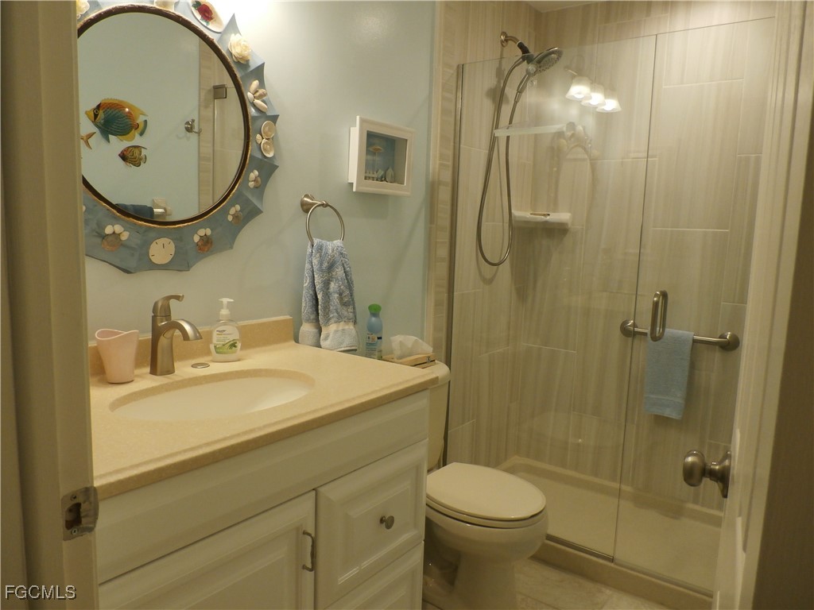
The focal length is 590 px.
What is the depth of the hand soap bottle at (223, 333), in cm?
148.9
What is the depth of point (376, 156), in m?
1.927
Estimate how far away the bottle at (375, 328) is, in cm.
192.0
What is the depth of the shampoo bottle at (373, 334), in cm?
192.0
